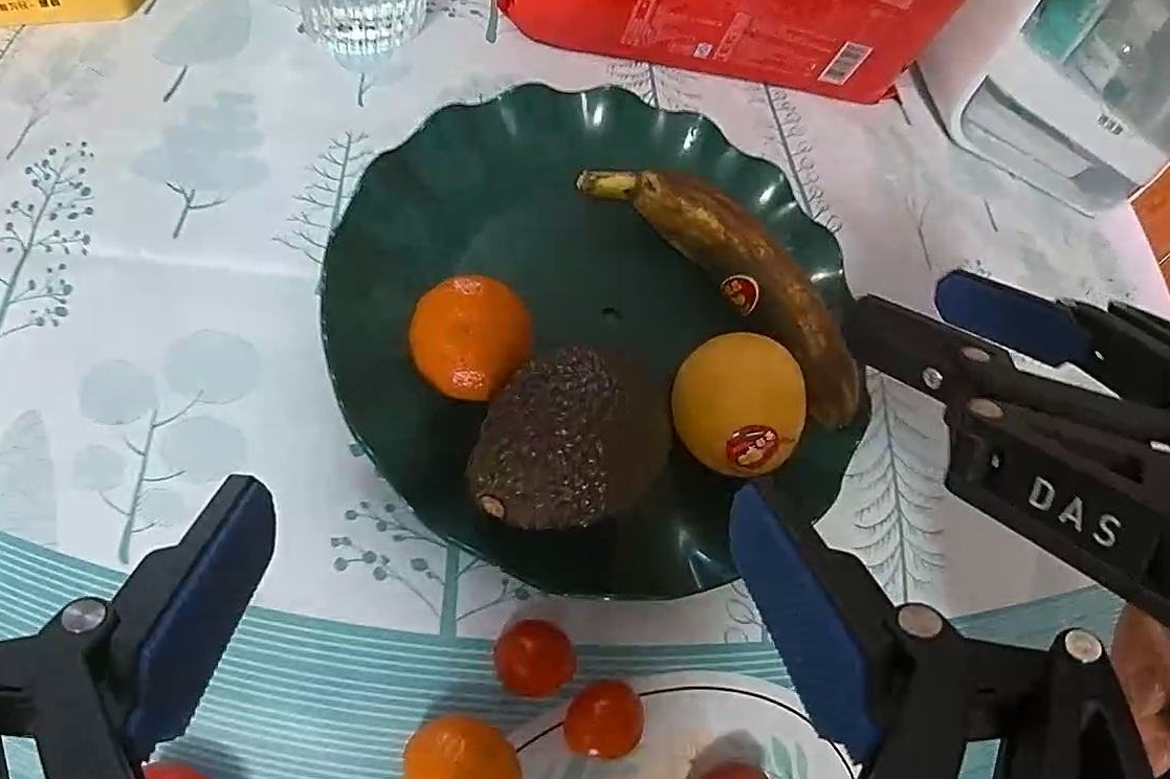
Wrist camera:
Operator: To correct an aim that landed on the avocado near column 577, row 432 when the white appliance near column 1024, row 87 was the target, which way in the image should it move, right or left?
Options: right | left
Robot: right
Operator: If the white appliance near column 1024, row 87 gets picked up only if it is not farther from the camera than the avocado near column 577, row 432, does the white appliance near column 1024, row 87 get picked up?
Options: no | yes
Robot: no
Operator: Scanning this photo from bottom to top, which do you reach first, the avocado near column 577, row 432 or the white appliance near column 1024, row 87?
Options: the white appliance | the avocado
Robot: the avocado
Operator: For someone behind the camera facing the same way, is the white appliance near column 1024, row 87 on their left-hand side?
Options: no | yes
Robot: no
